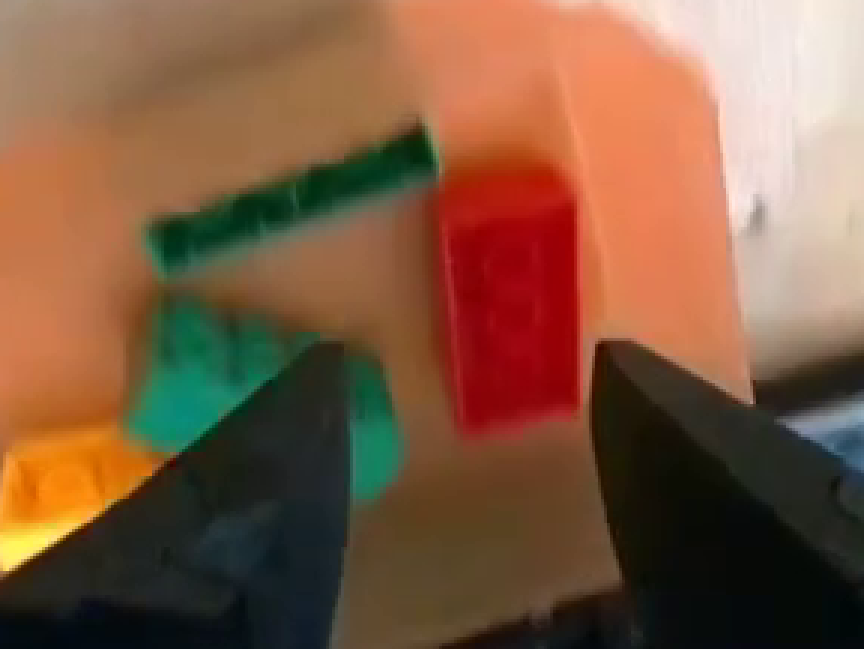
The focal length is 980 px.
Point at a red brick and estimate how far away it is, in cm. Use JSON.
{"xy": [509, 294], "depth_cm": 22.3}
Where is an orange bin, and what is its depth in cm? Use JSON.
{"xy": [632, 136], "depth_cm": 23.7}
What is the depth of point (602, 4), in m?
0.22
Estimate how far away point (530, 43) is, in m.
0.22
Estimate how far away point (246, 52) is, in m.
0.21
